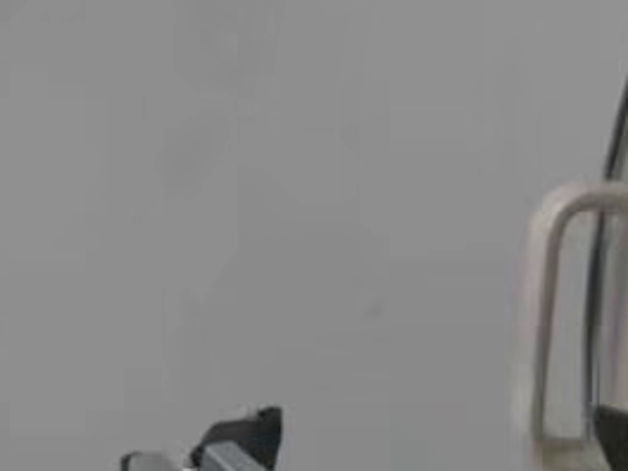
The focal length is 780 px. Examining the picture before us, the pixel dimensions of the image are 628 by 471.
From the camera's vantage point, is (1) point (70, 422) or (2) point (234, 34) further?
(1) point (70, 422)

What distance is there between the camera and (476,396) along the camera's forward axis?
56.8 centimetres

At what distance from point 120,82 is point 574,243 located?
13.39 inches

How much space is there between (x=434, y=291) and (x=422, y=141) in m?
0.108

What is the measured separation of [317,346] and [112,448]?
0.172 metres

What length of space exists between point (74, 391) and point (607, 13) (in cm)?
46.6

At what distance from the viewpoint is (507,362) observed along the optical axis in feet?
1.849

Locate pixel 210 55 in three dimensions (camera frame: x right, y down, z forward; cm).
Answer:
(-7.0, -12.4, 55.2)

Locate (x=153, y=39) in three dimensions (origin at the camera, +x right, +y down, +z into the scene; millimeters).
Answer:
(-109, -135, 554)

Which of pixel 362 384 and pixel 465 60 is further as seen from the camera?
pixel 362 384

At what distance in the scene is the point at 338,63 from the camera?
0.543 m

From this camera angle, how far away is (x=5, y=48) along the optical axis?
56.4cm

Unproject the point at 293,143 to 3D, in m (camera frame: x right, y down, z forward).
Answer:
(-0.013, -0.064, 0.555)

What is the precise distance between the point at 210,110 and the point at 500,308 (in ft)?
0.819

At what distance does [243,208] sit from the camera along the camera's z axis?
0.564 metres

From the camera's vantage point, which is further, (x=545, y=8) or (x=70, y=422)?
(x=70, y=422)

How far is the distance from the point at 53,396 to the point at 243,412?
0.459ft

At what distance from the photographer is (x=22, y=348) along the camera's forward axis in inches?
23.29

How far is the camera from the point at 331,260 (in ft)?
1.850

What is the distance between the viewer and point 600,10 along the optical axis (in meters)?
0.518

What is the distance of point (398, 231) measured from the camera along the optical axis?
21.91 inches
